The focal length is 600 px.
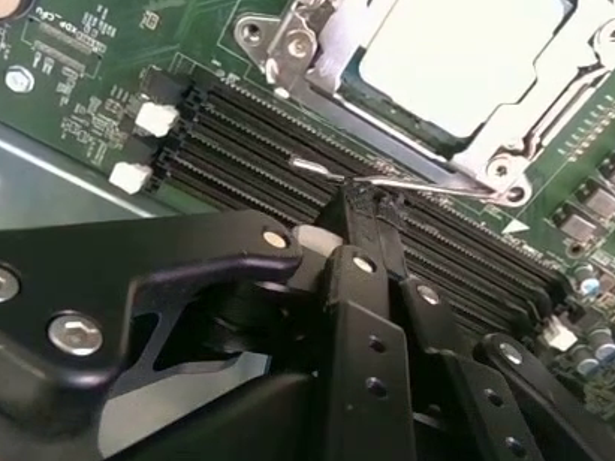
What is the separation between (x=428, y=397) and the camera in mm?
99

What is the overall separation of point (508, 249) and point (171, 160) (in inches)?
4.41

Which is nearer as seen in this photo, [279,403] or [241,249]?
[279,403]

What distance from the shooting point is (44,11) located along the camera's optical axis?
164 mm

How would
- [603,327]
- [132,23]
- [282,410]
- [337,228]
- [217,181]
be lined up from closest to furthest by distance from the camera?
[282,410]
[337,228]
[132,23]
[217,181]
[603,327]

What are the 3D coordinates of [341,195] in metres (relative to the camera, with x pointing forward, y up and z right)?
(0.150, 0.009, 0.009)

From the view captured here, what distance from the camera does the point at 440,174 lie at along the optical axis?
0.183 meters

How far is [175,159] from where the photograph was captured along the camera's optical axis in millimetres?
180

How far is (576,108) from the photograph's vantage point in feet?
0.551

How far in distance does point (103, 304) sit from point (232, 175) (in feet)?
0.368

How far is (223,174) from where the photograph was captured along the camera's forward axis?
0.603 feet

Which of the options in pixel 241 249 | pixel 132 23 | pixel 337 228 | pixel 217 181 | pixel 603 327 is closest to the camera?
pixel 241 249

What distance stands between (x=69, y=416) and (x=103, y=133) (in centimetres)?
13.1

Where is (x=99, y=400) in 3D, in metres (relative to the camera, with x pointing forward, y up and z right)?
(0.069, -0.020, -0.024)

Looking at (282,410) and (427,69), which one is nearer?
(282,410)

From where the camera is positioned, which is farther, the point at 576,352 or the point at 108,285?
the point at 576,352

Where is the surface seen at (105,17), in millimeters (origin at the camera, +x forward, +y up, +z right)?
(164, 58, -55)

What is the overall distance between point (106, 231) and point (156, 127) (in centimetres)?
7.7

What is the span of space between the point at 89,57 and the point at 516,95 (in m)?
0.120

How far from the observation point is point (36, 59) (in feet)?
0.561

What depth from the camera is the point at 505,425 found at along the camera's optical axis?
0.283 feet

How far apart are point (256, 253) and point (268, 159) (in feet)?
0.271

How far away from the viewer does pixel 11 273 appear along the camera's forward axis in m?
0.074
